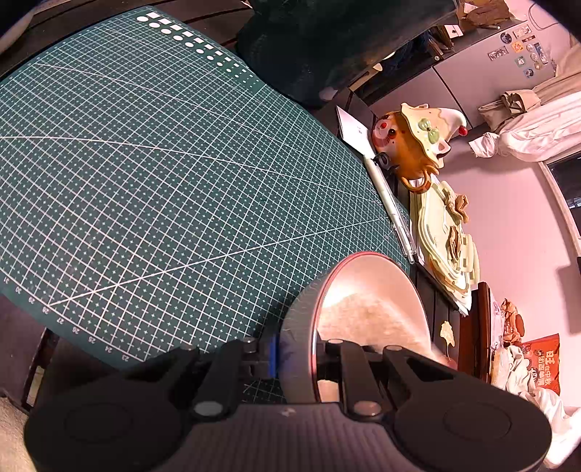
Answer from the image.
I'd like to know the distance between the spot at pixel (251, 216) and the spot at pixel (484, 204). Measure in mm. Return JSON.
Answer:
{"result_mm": 1766}
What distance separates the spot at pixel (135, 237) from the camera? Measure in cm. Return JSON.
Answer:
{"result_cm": 11.3}
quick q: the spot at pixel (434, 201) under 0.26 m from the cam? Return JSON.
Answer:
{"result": false}
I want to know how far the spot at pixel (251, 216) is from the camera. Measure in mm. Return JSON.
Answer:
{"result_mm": 162}
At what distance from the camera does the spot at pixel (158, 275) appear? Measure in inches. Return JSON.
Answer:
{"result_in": 4.6}
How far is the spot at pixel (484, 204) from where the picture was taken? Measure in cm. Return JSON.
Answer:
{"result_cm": 133.6}
